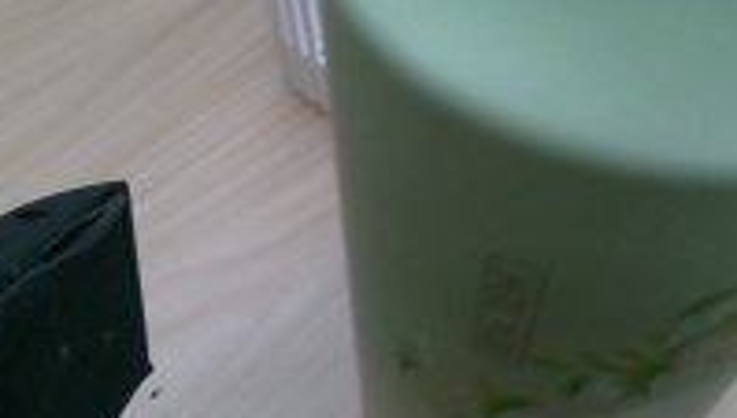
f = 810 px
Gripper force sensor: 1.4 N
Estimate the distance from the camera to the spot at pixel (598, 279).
8.9 cm
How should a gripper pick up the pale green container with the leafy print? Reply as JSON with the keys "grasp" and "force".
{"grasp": "close around the curved sides", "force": "gentle but firm"}
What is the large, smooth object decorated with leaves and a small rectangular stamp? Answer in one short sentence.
It is a green canister-like container.
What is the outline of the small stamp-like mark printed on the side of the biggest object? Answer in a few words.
An upright rectangle.
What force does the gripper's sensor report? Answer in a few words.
1.4 N
